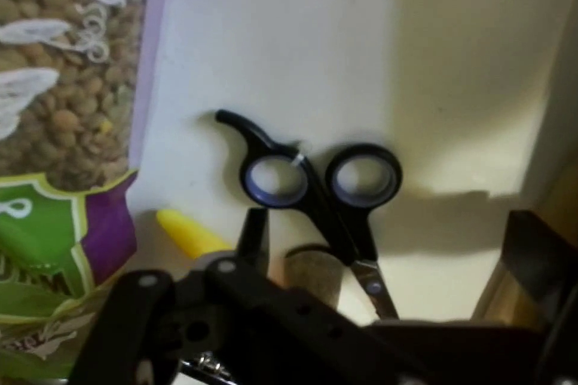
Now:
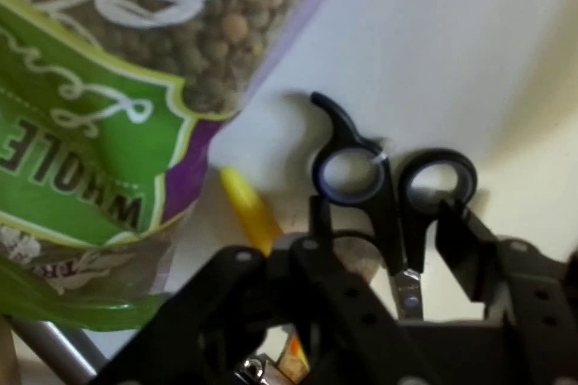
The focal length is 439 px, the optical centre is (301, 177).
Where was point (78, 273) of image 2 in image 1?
[46, 341]
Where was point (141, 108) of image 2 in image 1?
[20, 205]
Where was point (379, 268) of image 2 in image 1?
[340, 267]
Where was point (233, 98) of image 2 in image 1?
[113, 167]
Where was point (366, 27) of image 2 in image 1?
[230, 62]
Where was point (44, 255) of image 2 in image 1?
[8, 335]
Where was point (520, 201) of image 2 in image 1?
[446, 176]
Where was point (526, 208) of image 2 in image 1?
[456, 181]
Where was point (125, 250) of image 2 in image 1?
[82, 312]
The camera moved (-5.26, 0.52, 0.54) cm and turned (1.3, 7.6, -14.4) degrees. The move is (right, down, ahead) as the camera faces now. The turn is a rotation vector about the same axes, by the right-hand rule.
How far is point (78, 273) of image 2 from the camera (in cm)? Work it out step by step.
Same point in image 1: (46, 341)
Lens distortion: small
Without the rotation = (46, 341) rotated by (-1.3, -7.6, 14.4) degrees = (-80, 285)
Parallax in x = -80 - 78 = -158 px
Pixels from centre = -80 - 301 = -381 px
Depth = (focal length · move right - pixels from centre · move ahead) / parallax = (439 · (-5.26) - (-381) · 0.54) / (-158) = (-2309.14 - (-205.74)) / (-158) = -2103.4 / (-158) = 13.3 cm
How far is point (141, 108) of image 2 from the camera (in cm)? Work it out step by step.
Same point in image 1: (20, 205)
Lens distortion: small
Without the rotation = (20, 205) rotated by (-1.3, -7.6, 14.4) degrees = (-69, 132)
Parallax in x = -69 - 141 = -210 px
Pixels from centre = -69 - 301 = -370 px
Depth = (focal length · move right - pixels from centre · move ahead) / parallax = (439 · (-5.26) - (-370) · 0.54) / (-210) = (-2309.14 - (-199.8)) / (-210) = -2109.34 / (-210) = 10.0 cm
